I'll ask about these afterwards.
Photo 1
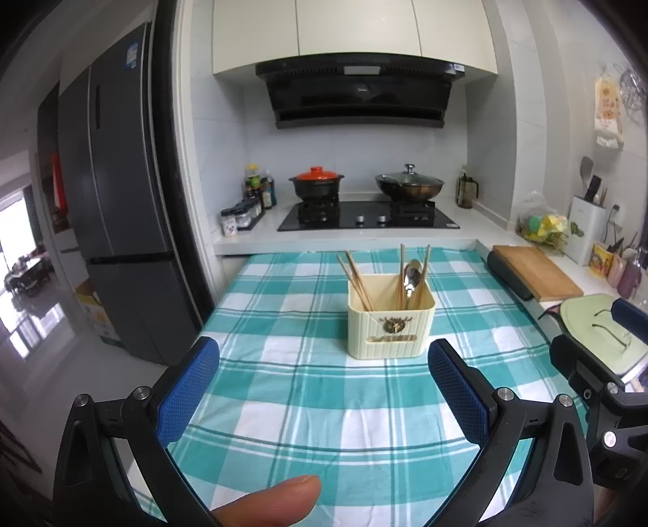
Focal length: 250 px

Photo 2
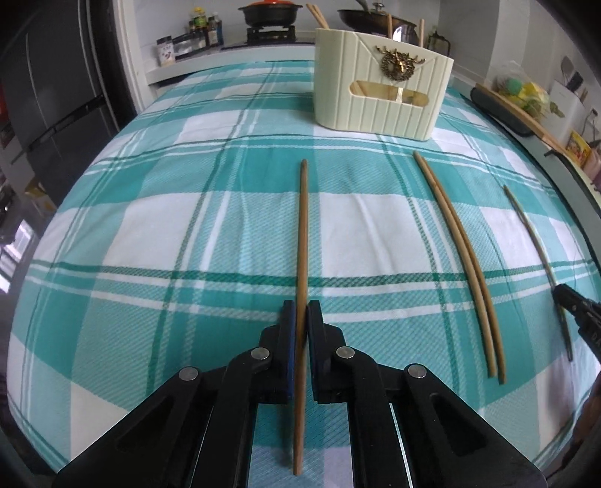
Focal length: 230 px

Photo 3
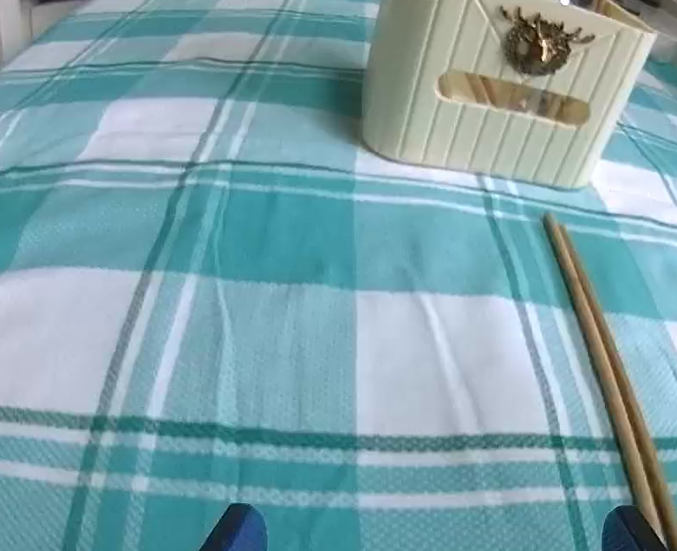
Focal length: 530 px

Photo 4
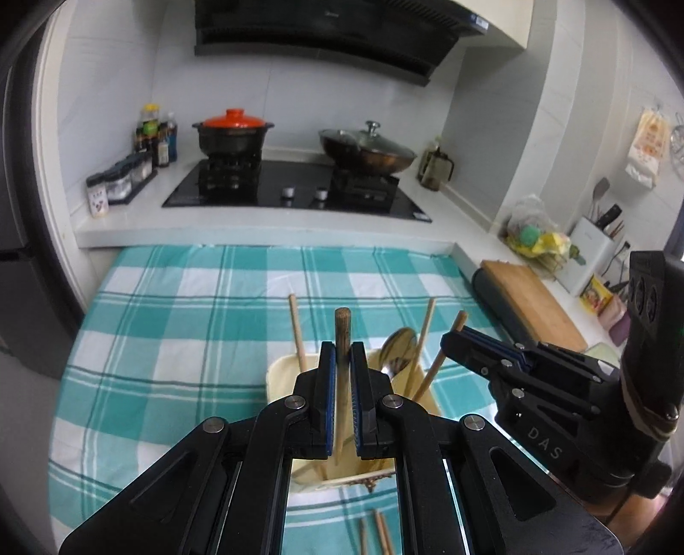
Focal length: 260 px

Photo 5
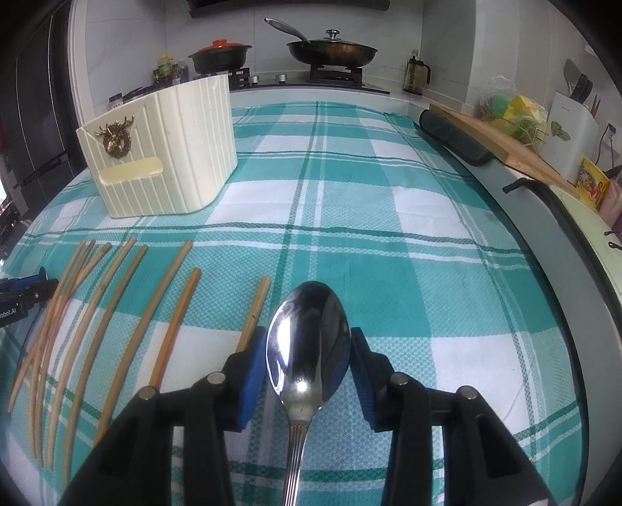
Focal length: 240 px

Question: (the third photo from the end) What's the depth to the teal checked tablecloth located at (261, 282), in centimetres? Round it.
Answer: 23 cm.

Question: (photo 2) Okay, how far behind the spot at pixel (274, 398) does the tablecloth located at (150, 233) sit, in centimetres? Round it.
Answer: 9 cm.

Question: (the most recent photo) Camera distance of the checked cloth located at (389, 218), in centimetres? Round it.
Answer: 20 cm.

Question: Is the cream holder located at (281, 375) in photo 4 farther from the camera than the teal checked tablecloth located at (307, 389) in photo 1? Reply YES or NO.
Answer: NO.

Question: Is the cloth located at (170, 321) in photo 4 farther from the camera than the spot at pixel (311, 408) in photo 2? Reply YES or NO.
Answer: YES.

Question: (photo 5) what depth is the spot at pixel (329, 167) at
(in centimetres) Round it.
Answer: 27 cm.

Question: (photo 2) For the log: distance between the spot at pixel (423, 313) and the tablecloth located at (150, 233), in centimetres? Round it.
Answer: 20 cm.

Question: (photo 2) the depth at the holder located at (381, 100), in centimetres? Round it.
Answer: 21 cm.

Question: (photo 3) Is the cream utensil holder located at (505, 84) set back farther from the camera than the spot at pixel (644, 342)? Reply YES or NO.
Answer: YES.

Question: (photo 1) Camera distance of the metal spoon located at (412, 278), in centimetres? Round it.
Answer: 49 cm.

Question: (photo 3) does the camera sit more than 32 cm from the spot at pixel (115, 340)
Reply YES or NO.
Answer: NO.

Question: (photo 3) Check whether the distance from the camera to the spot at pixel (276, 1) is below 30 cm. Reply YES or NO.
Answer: NO.

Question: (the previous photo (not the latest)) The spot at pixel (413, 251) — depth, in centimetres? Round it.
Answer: 66 cm.

